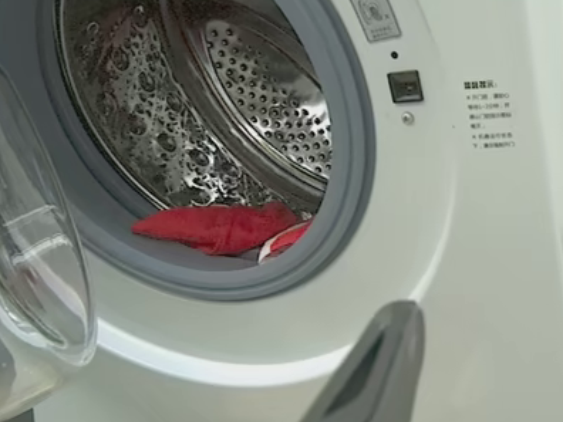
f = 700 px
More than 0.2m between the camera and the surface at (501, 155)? yep
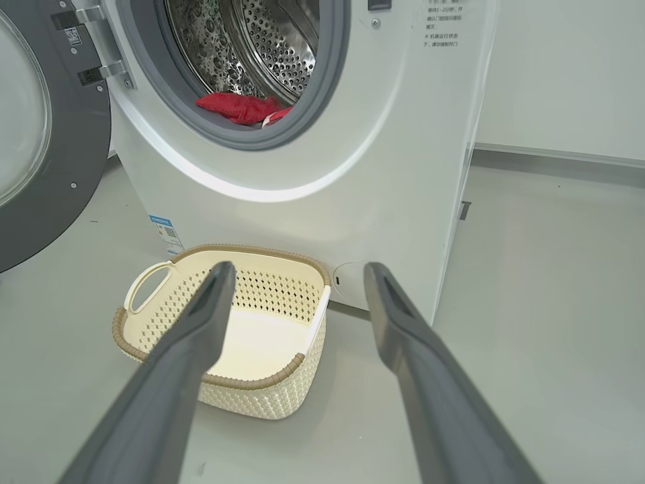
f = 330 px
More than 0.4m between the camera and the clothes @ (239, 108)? yep
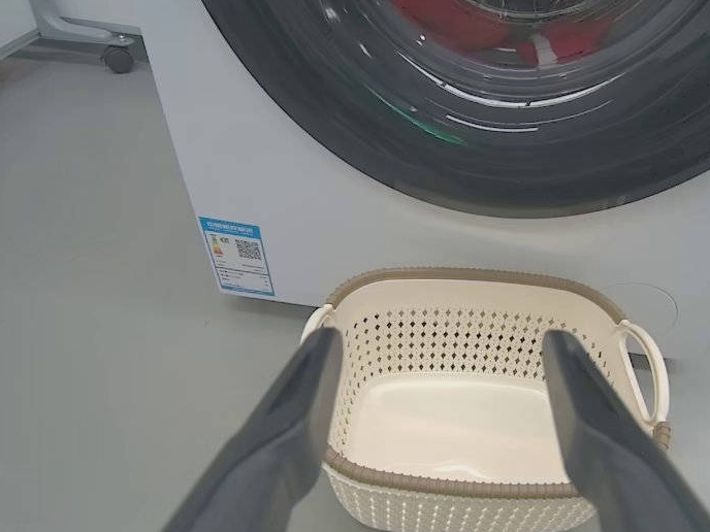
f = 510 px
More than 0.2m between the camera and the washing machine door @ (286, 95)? yep
